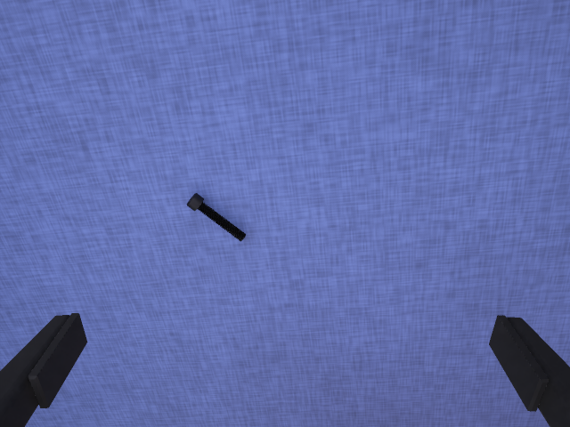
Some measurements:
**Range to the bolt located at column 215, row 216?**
9.7 inches.

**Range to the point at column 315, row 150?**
9.1 inches.

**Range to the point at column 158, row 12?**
8.0 inches.

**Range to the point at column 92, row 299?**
11.4 inches.

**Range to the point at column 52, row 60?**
8.5 inches.

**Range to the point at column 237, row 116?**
8.8 inches.

